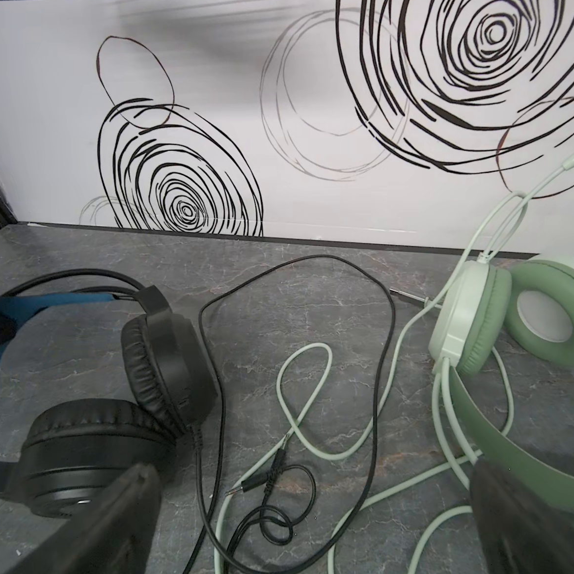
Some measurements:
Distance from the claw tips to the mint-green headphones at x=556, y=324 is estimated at 308 mm.
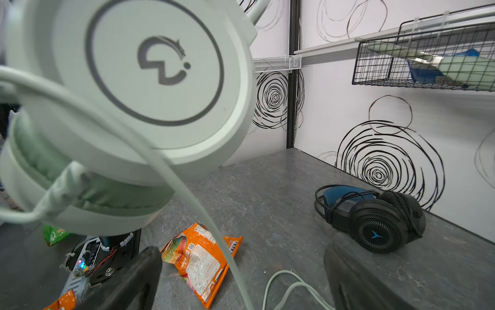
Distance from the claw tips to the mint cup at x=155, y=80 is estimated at 89 mm.
